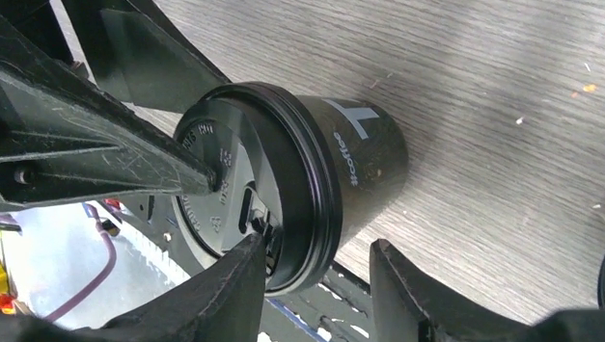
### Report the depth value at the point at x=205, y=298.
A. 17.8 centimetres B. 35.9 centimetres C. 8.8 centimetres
C

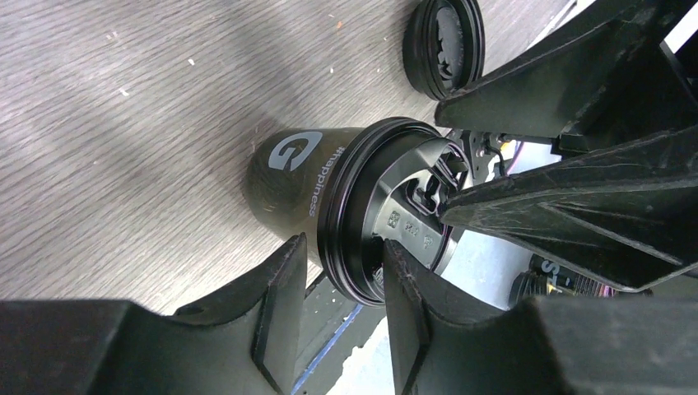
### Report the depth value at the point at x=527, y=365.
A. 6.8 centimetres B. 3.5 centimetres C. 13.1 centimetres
B

